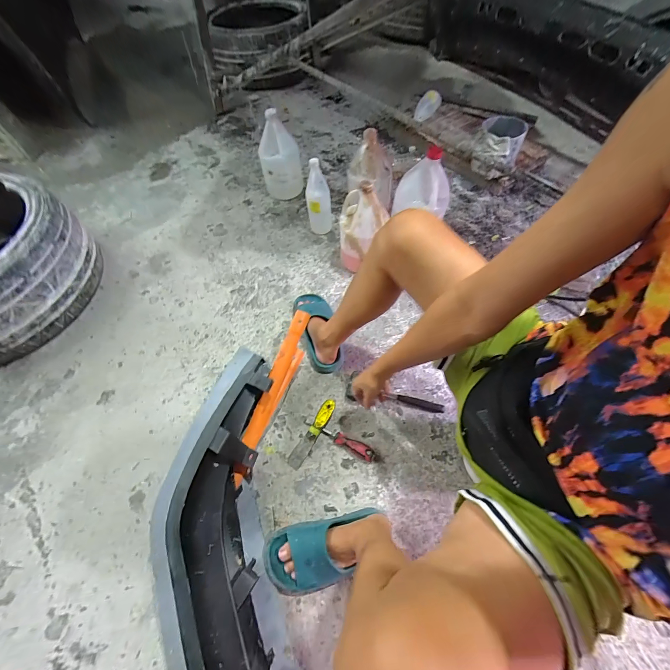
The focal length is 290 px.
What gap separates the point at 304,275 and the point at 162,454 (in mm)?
678

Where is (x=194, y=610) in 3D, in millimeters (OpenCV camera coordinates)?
(-257, 503, 531)

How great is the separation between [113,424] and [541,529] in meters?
0.956

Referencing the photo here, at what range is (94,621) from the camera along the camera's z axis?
599 millimetres

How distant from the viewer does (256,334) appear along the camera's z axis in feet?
2.993

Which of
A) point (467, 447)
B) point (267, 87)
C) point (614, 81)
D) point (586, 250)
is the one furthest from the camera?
point (267, 87)

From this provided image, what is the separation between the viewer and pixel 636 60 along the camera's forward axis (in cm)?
108.4

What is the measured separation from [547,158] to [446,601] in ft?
5.061

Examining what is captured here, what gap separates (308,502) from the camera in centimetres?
68.7

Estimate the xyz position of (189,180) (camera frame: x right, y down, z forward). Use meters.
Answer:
(-0.666, -0.707, 1.331)

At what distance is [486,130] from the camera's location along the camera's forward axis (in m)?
1.040

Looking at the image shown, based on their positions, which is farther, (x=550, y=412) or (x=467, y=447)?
(x=467, y=447)

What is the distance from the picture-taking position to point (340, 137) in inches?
55.96

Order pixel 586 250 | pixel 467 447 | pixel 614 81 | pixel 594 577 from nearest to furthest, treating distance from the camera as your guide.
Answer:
pixel 586 250 → pixel 594 577 → pixel 467 447 → pixel 614 81

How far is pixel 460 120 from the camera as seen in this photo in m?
1.344

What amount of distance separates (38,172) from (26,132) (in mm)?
176

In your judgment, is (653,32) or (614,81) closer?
(653,32)

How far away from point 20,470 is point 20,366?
33.3cm

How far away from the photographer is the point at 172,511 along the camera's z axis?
1.943 feet

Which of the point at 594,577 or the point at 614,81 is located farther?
the point at 614,81

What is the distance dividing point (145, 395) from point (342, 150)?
4.306ft

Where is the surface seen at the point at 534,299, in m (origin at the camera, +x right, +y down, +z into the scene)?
(0.218, -0.038, 0.318)

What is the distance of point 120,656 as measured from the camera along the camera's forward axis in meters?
0.572
